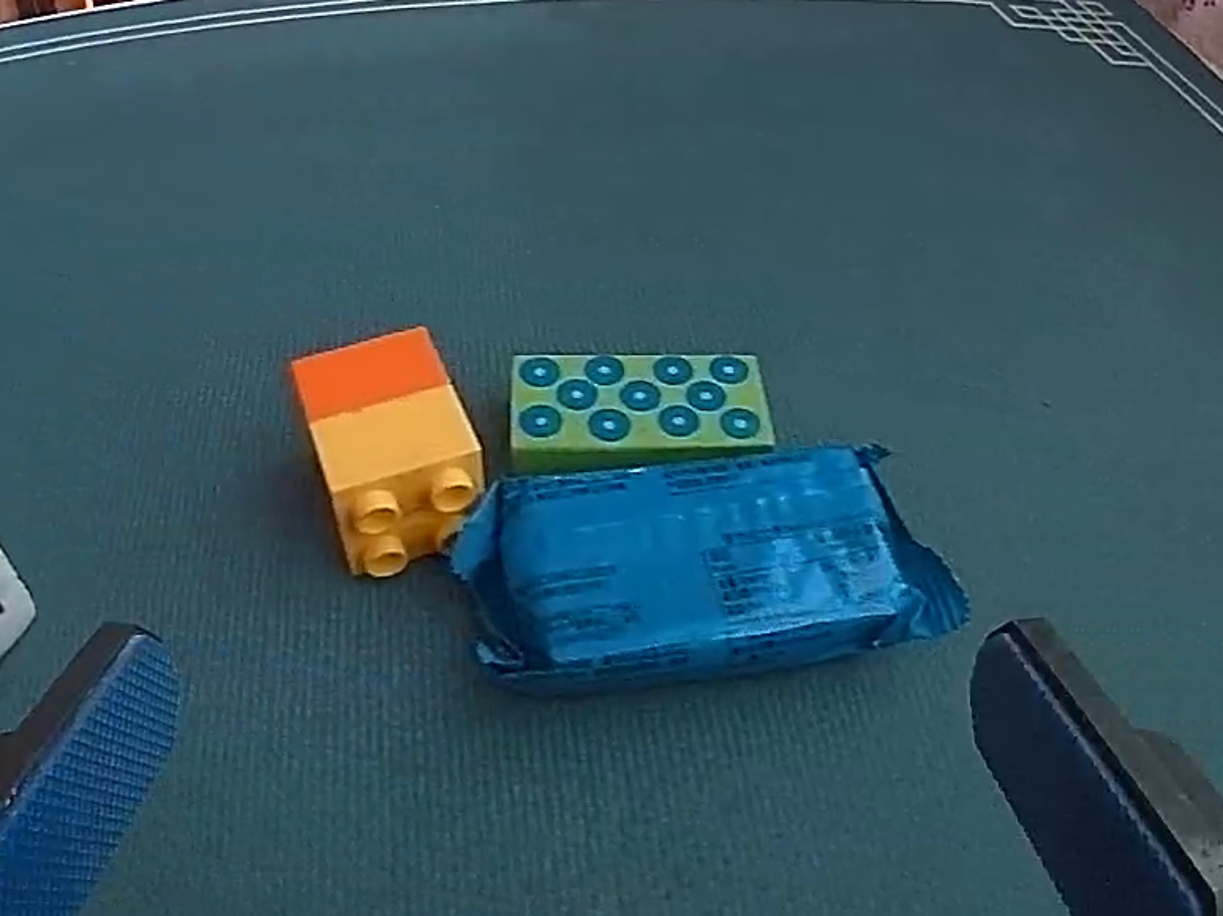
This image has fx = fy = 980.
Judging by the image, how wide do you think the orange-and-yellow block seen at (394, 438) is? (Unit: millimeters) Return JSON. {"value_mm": 32}
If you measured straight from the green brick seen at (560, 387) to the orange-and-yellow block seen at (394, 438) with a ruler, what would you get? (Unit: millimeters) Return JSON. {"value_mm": 48}
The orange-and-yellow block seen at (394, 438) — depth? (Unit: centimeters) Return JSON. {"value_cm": 19.4}
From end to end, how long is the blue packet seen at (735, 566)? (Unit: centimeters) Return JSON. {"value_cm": 9.5}
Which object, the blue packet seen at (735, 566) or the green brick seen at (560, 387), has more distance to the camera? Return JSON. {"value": "green brick"}
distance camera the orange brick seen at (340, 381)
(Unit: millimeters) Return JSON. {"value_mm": 204}
